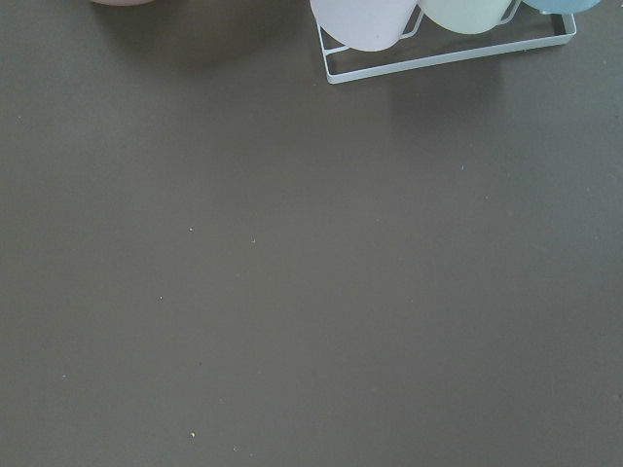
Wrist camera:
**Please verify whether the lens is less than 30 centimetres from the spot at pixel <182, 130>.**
No

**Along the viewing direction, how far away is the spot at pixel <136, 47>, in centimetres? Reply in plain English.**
It's 43.5 centimetres away.

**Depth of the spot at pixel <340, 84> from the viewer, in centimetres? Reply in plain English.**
I'd say 42.0 centimetres.

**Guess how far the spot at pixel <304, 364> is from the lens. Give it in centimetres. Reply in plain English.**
38.5 centimetres, roughly.

